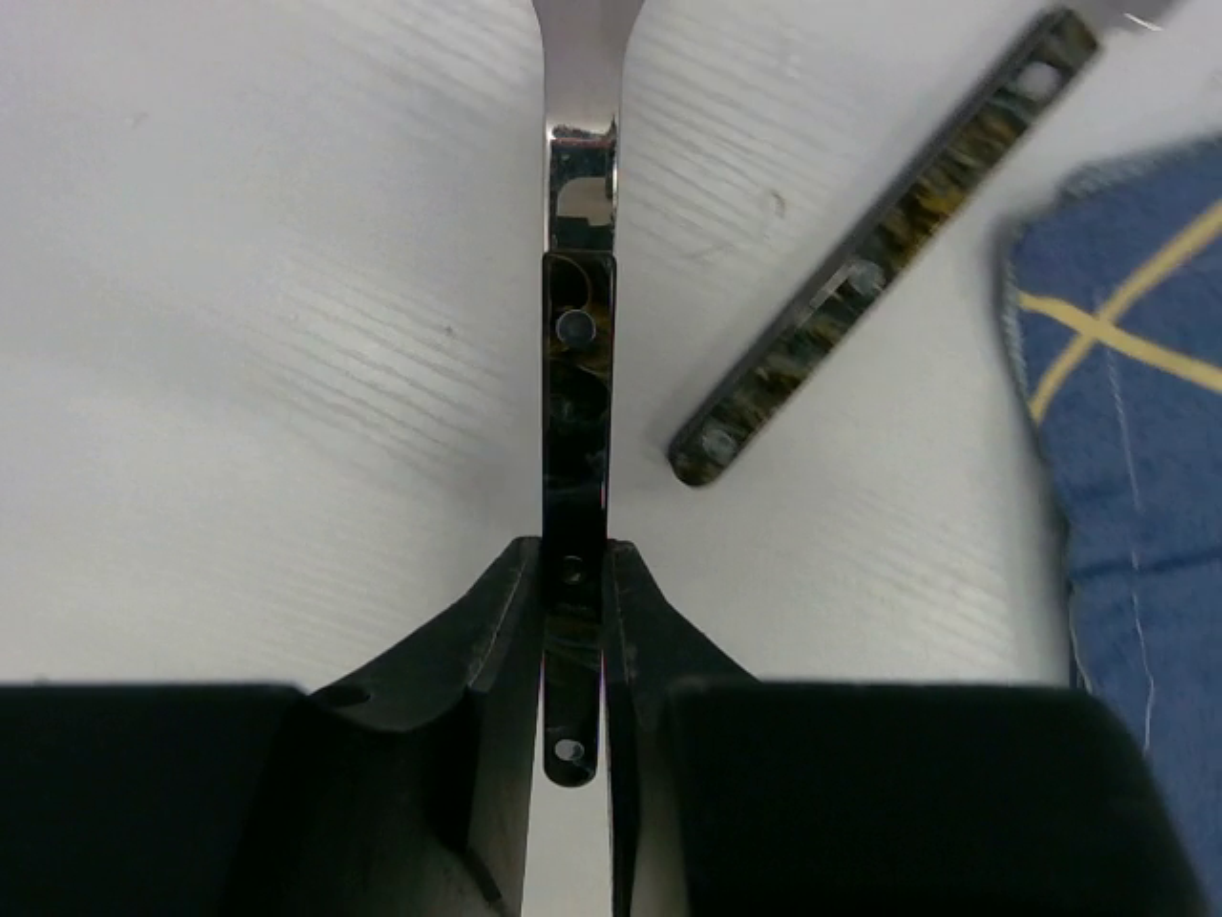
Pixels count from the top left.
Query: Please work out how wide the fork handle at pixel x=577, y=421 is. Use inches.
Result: 0.4
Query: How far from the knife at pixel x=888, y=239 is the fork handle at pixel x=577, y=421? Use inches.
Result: 3.0
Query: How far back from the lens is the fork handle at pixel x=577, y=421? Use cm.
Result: 12.9
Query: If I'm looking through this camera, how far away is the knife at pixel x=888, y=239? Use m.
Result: 0.150
